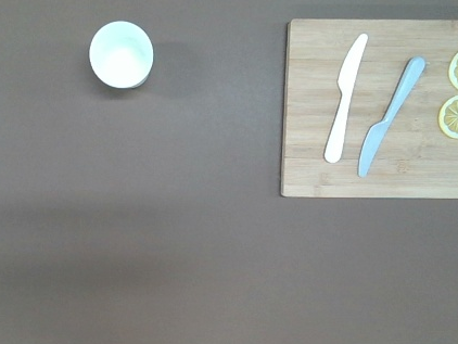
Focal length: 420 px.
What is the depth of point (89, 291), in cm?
63.1
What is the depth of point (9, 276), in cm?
62.8
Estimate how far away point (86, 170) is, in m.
0.60
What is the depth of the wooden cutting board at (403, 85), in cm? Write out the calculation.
Real size: about 23.7 cm
Opposite edges: (403, 196), (404, 20)
Size in the image = sqrt((404 - 403)^2 + (196 - 20)^2) = 176 px
Depth = focal length * real size / size in the image = 420 * 23.7 / 176 = 56.6 cm
